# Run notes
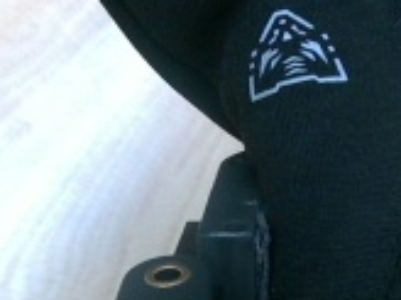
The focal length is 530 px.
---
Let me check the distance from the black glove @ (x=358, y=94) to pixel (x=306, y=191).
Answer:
0.8 in
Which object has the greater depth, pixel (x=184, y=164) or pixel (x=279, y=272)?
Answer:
pixel (x=184, y=164)
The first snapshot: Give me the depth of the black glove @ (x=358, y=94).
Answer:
3.6 in
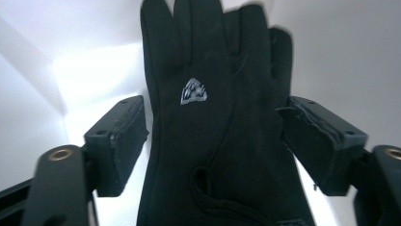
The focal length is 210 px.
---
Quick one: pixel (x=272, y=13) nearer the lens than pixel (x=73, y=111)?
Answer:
no
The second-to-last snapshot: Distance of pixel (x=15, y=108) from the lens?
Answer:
9.8 in
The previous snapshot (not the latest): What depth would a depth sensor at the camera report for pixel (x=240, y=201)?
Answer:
3.6 in
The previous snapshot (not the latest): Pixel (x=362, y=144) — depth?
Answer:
3.4 in
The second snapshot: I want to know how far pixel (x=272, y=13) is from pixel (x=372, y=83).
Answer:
5.5 in
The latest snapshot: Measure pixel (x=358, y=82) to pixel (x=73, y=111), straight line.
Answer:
12.0 in
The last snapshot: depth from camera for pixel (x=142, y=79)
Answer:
8.6 in
